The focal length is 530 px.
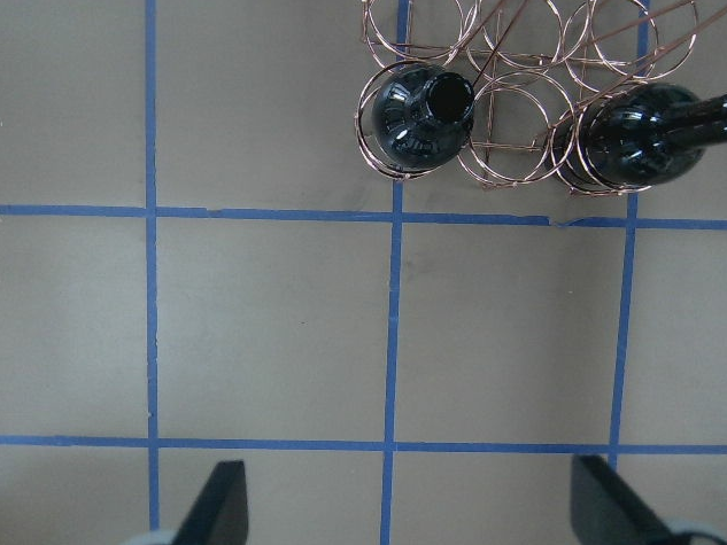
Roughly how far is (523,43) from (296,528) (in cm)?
54.2

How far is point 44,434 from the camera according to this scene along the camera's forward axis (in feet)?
1.800

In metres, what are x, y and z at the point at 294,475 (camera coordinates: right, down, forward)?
(-0.072, 0.212, 0.556)

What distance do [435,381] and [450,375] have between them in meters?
0.016

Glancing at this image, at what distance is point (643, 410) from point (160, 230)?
0.528 m

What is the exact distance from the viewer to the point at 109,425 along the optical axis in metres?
0.548

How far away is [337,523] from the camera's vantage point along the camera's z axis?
0.562 meters

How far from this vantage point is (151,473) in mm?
554

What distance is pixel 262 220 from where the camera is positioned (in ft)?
1.738

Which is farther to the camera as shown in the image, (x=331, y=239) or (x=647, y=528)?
(x=331, y=239)

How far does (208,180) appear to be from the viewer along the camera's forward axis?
0.525m

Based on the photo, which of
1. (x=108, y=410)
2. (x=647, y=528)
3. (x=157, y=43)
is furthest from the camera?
(x=108, y=410)

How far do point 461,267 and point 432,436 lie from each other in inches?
7.01

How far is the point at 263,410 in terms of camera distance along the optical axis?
549mm

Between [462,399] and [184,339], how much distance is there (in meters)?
0.290

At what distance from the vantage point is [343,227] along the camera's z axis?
531 mm

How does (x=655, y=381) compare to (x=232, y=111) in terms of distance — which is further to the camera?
(x=655, y=381)

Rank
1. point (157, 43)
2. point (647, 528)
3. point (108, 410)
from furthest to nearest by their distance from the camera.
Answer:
1. point (108, 410)
2. point (157, 43)
3. point (647, 528)

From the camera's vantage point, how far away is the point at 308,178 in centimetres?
52.6

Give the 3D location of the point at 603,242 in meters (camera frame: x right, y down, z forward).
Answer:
(0.241, -0.030, 0.537)

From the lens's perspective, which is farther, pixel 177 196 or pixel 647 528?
pixel 177 196

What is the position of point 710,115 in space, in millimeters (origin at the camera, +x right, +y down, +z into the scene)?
(197, -89, 301)

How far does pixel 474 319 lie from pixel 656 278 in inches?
7.45
